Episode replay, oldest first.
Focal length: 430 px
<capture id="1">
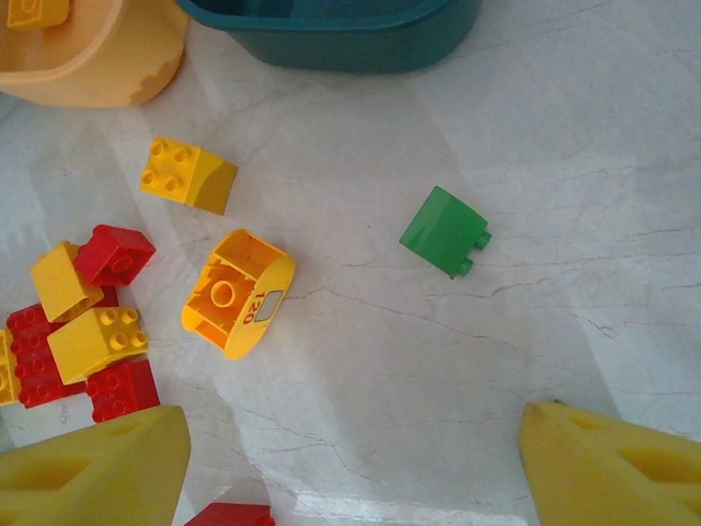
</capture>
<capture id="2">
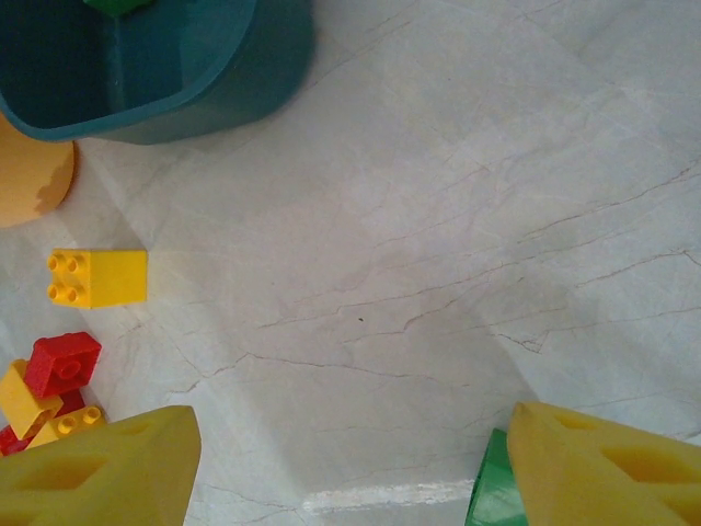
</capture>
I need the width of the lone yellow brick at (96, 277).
3.2 centimeters
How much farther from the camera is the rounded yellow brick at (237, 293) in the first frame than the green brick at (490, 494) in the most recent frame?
5.6 centimeters
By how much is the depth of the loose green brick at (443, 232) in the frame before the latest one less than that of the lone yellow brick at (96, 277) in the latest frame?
3.0 centimeters
